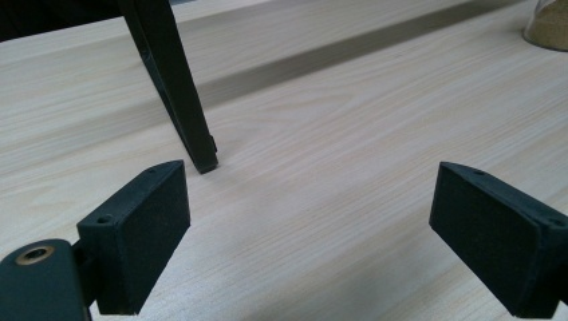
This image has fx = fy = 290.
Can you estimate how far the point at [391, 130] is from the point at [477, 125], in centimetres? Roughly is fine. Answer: About 8 cm.
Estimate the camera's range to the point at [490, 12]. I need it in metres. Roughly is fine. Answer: About 0.45 m.
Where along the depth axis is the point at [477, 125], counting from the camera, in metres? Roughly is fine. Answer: 0.26 m.
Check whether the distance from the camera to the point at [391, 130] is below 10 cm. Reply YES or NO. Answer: NO
